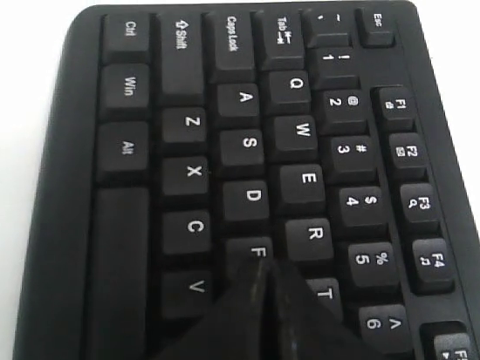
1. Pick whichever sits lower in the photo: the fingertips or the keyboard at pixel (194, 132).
The fingertips
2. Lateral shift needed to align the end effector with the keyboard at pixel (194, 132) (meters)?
0.024 m left
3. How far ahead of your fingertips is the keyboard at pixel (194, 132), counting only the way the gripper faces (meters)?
Approximately 0.044 m
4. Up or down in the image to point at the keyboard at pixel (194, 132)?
Up
